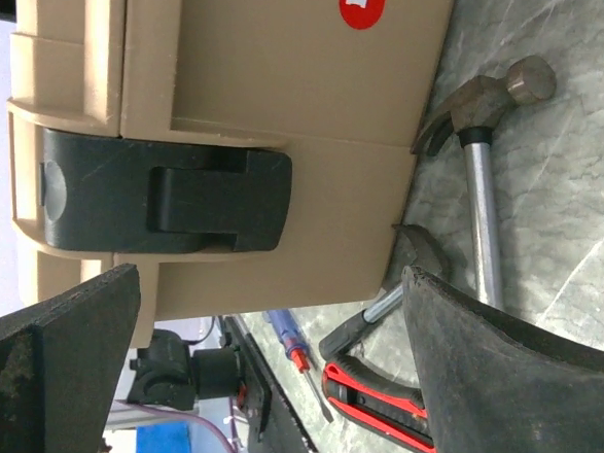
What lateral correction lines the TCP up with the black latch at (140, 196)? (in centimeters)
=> left by 5.6
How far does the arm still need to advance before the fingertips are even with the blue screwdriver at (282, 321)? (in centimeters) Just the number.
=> 12.8
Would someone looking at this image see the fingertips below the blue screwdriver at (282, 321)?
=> no
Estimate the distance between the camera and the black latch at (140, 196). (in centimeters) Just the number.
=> 18.8
